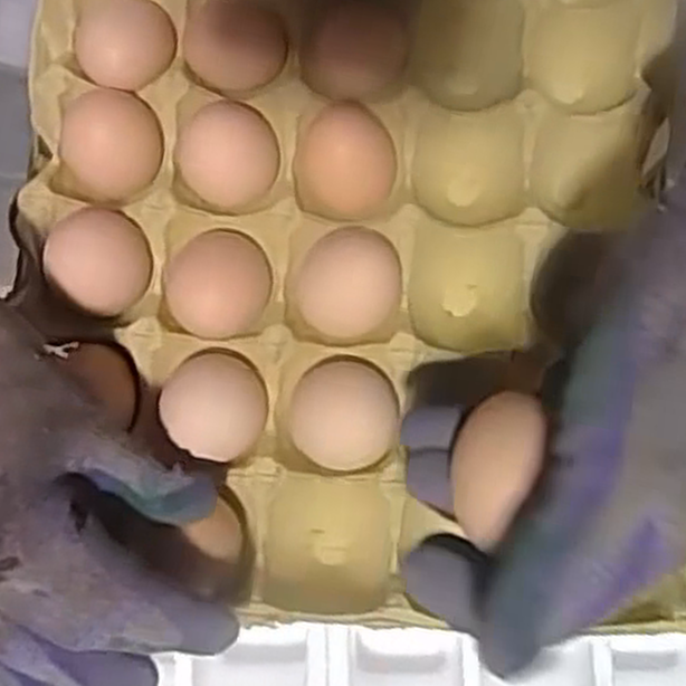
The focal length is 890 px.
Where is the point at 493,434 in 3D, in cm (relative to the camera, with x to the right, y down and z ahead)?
(4.5, 2.6, 27.9)

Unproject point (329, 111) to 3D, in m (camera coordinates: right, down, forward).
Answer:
(-0.006, -0.096, 0.357)

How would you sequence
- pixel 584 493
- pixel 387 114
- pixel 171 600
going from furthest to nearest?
pixel 387 114 → pixel 171 600 → pixel 584 493

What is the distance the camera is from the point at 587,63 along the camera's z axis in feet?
1.251

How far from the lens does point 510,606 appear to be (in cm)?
24.0

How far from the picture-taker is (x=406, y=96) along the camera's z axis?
1.164 feet

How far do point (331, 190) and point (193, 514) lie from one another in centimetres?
13.3

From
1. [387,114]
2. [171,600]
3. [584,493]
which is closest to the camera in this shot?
[584,493]

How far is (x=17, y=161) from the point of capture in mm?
469

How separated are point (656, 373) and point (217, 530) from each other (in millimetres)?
175

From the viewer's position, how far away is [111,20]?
35.4 centimetres

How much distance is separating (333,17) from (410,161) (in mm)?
68

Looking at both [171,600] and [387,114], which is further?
[387,114]

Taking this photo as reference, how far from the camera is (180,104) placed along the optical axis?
0.358 m

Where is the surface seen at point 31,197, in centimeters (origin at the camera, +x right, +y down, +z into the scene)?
(-12.3, -5.9, 35.1)

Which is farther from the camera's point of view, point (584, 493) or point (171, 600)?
point (171, 600)

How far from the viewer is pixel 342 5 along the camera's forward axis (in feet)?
1.166

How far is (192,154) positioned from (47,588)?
171 millimetres

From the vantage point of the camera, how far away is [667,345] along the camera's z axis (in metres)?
0.233

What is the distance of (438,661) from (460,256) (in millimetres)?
216

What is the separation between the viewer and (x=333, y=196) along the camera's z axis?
36.0cm

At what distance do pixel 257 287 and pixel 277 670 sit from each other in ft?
0.606
